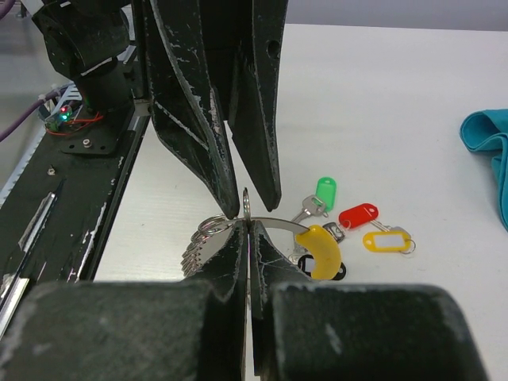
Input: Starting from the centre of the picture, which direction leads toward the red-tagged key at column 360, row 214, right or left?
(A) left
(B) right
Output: (B)
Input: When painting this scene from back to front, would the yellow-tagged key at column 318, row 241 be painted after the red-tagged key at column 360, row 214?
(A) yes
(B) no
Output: (A)
